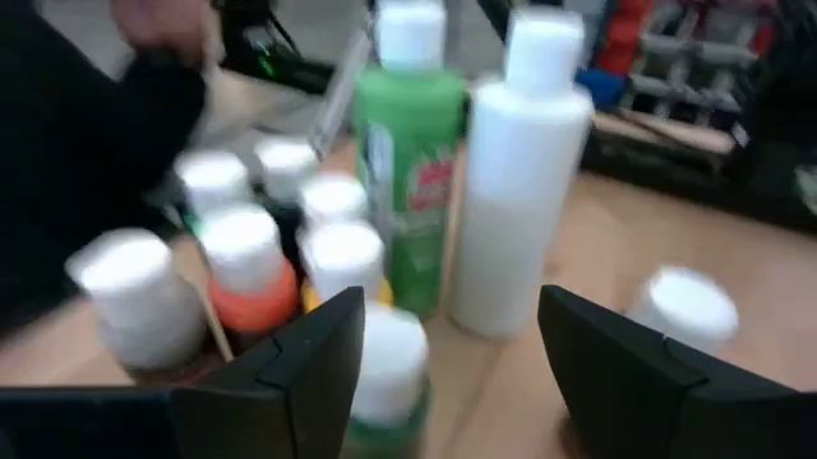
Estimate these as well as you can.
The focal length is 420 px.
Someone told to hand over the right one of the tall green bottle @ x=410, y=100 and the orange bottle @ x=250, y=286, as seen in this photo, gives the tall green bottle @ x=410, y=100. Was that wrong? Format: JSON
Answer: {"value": "no"}
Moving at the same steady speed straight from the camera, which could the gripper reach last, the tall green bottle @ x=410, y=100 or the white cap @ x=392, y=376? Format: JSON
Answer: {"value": "the tall green bottle"}
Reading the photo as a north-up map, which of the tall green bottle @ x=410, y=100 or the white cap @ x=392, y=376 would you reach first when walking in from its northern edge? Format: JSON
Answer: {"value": "the tall green bottle"}
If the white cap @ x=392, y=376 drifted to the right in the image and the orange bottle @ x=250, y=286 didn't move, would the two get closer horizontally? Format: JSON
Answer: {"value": "no"}
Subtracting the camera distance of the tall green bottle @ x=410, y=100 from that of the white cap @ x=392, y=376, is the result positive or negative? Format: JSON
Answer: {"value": "negative"}
